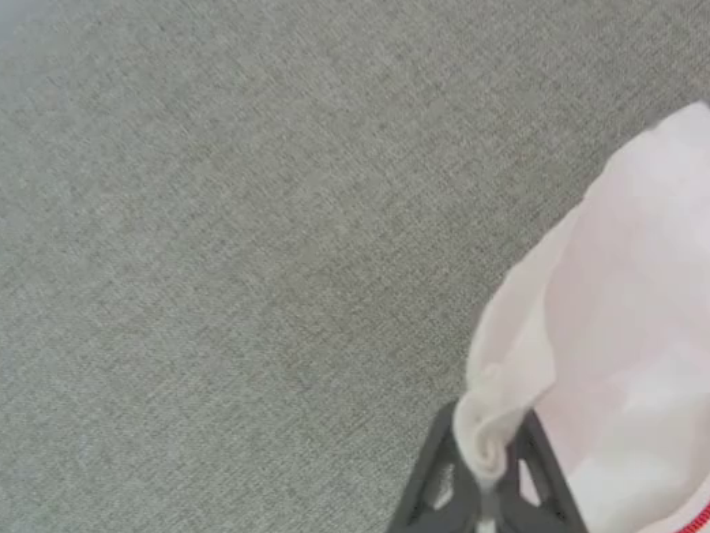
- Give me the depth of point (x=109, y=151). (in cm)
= 23.1
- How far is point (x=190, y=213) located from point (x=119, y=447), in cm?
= 7.4
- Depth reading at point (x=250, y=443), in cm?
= 20.5
